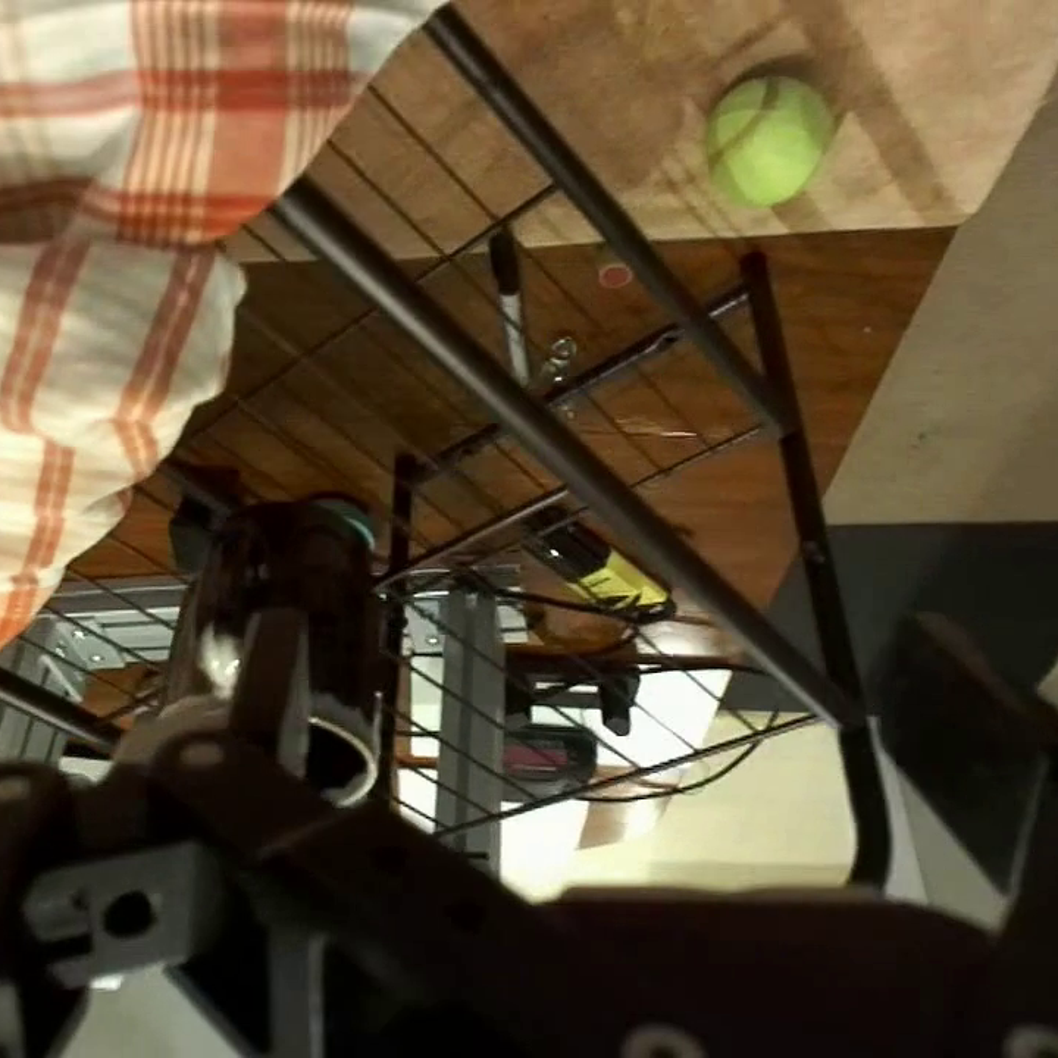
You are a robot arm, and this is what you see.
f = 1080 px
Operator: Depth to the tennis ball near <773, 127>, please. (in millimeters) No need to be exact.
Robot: Maybe 546 mm.
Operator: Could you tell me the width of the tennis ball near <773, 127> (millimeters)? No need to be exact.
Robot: Roughly 61 mm.
